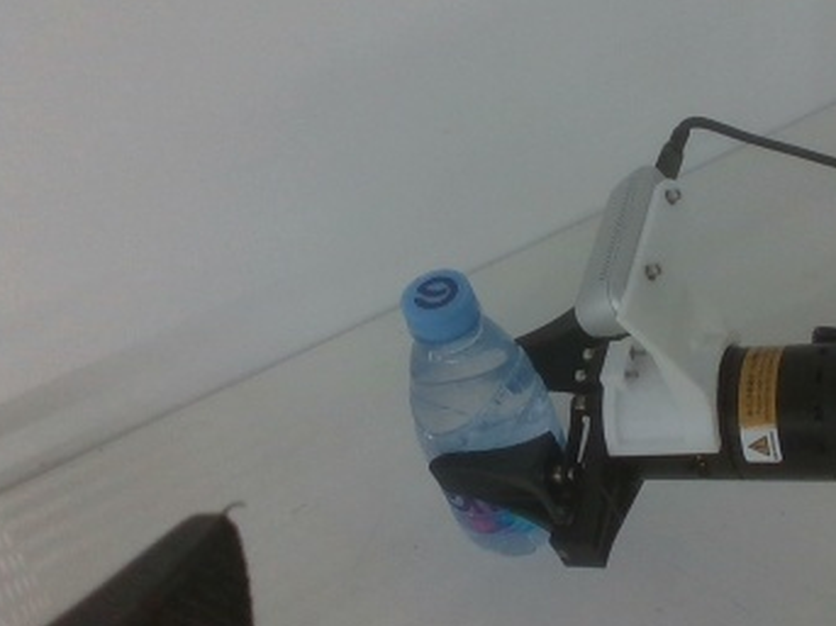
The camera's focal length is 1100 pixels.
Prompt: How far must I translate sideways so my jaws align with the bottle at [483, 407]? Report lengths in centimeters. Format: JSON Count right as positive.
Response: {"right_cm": -3.2}

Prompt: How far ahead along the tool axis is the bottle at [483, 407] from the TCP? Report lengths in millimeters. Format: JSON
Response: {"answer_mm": 322}

